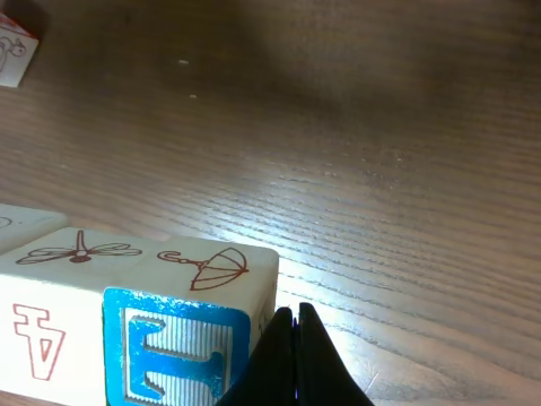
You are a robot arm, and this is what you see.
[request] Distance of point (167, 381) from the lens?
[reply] approx. 7.5 cm
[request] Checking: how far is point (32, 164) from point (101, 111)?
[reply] approx. 5.7 cm
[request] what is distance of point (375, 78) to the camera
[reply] approx. 16.7 cm
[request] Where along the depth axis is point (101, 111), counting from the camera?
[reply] approx. 20.2 cm
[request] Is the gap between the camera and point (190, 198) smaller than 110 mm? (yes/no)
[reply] no
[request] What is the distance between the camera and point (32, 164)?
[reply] approx. 21.8 cm
